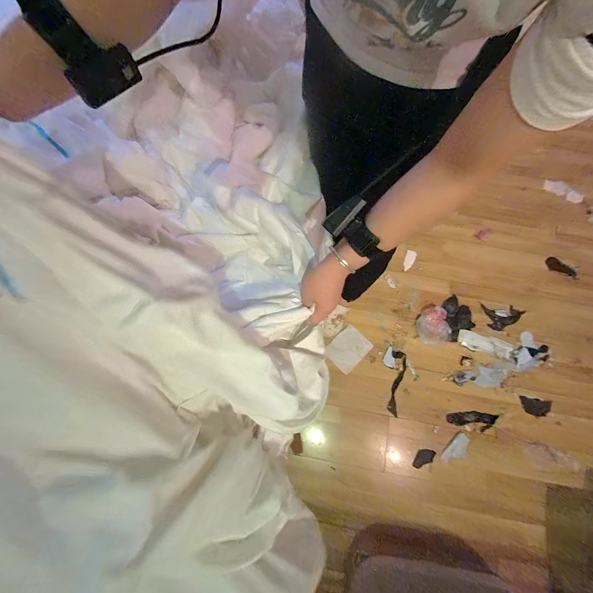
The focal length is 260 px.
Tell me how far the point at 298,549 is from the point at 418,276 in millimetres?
1029

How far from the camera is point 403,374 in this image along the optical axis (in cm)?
110.0

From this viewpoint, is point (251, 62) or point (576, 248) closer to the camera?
point (251, 62)

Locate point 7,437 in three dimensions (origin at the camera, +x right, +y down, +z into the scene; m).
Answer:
(-0.311, 0.152, 0.286)

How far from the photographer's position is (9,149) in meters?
0.278

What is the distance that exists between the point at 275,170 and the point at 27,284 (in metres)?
0.477

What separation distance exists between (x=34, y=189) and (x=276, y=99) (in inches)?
22.10

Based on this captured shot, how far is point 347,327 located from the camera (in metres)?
1.150

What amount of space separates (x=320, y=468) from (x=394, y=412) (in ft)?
1.381

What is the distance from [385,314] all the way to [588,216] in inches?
36.17

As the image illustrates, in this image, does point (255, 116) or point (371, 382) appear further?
point (371, 382)

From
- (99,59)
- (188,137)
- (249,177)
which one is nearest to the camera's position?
(99,59)

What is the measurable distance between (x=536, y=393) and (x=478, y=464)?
0.377m

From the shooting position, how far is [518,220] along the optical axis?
3.898 feet

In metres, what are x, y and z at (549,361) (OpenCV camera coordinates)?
(1.005, 0.259, 1.054)

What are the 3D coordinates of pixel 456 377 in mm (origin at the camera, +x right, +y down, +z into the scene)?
(660, 336, 1094)

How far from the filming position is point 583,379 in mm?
942

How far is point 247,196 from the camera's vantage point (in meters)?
0.474

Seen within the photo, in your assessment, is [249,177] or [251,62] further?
[251,62]

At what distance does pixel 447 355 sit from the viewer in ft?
3.602

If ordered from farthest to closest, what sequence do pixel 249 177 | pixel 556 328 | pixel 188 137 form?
pixel 556 328 → pixel 188 137 → pixel 249 177

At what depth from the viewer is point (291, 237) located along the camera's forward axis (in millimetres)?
470

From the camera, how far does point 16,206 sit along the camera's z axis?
261mm
